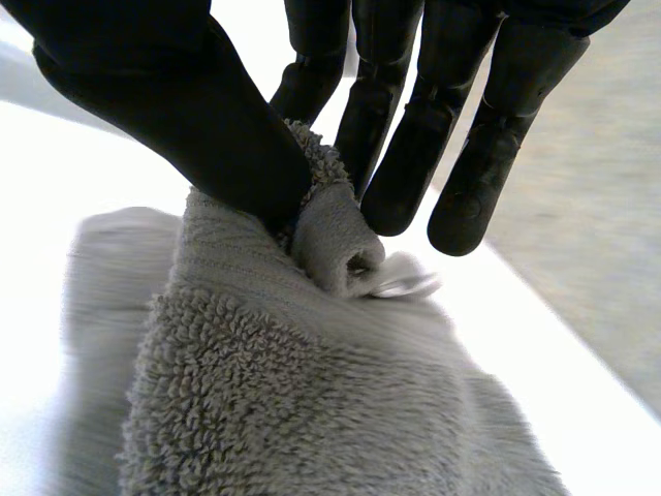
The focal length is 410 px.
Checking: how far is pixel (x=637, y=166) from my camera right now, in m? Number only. 0.468
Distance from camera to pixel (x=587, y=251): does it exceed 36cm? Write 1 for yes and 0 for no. 1
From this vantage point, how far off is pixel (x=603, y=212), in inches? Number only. 19.4
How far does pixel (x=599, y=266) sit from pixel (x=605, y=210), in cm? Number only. 6.9
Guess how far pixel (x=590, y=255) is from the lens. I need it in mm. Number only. 502
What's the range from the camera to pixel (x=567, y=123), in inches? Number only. 21.1
